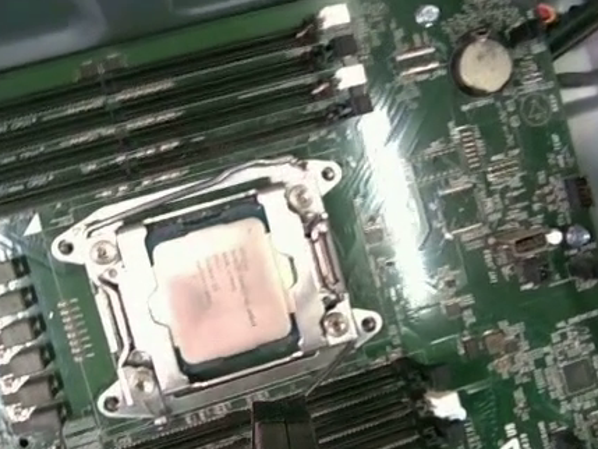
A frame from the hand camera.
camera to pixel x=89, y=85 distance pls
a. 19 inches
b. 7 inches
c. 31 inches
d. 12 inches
b.
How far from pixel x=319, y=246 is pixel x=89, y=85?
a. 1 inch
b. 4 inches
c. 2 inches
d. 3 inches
b.
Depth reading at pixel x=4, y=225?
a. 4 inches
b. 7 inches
b.
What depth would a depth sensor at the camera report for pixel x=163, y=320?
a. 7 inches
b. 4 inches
a.
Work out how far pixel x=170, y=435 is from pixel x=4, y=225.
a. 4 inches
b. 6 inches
a.
